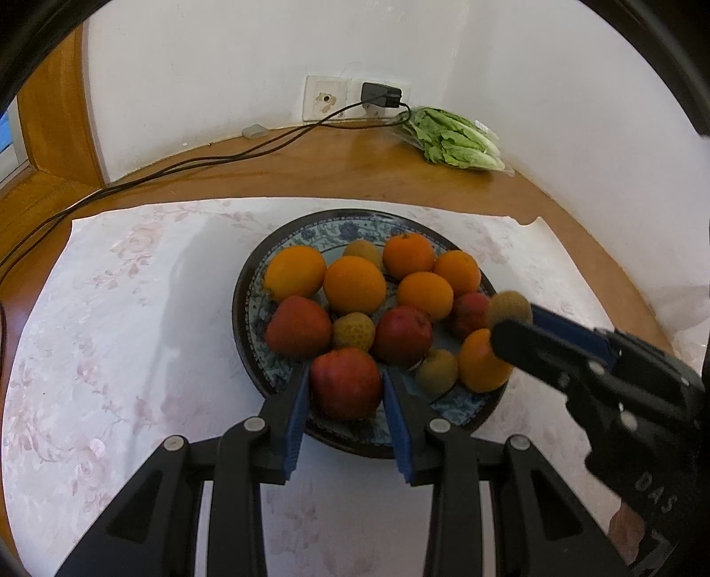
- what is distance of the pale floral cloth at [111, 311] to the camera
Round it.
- 14 cm
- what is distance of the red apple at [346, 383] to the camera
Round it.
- 11 cm
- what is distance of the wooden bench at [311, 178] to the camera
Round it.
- 28 cm
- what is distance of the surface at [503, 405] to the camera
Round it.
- 15 cm
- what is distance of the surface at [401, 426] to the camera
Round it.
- 8 cm
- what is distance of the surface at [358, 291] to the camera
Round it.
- 14 cm
